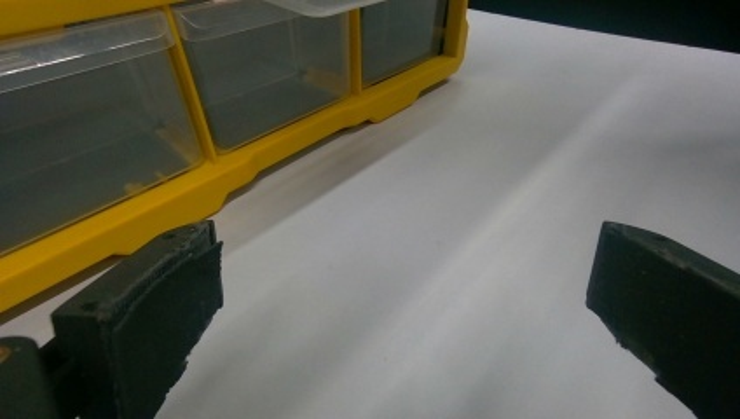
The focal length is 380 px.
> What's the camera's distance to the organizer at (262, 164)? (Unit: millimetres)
236 mm.
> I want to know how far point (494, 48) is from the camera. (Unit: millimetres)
441 mm.
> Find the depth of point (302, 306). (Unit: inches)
7.1 in.
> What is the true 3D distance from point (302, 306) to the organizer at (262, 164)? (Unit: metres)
0.099 m.
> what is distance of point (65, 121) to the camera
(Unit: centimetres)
15.8 cm.
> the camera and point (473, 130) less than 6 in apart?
No.
